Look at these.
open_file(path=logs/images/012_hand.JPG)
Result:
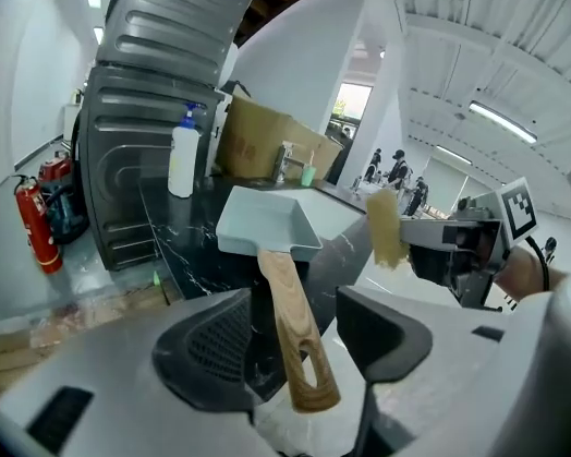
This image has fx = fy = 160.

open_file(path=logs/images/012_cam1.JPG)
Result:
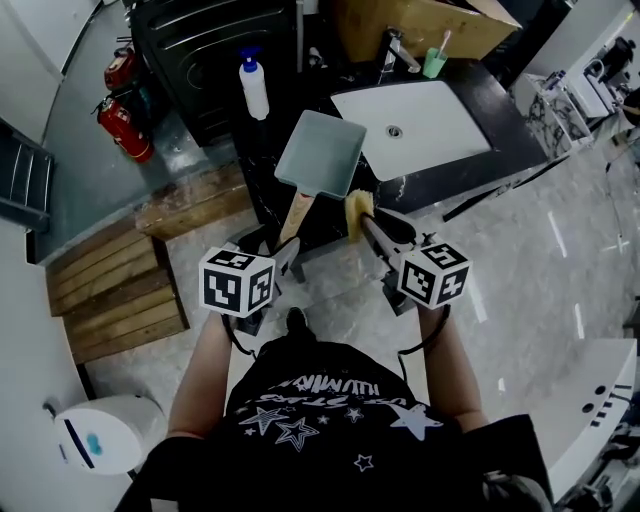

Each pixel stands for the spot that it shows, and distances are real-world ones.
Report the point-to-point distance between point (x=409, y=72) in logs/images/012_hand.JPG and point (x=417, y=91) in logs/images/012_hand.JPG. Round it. 2 feet.
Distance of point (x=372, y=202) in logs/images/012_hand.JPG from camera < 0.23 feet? No.
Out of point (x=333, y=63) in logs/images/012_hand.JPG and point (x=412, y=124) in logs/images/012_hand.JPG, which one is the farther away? Point (x=412, y=124) in logs/images/012_hand.JPG.
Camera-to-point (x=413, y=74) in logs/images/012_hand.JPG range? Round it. 5 feet.
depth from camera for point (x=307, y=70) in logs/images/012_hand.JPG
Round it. 3 feet.
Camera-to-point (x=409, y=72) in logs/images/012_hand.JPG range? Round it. 5 feet.
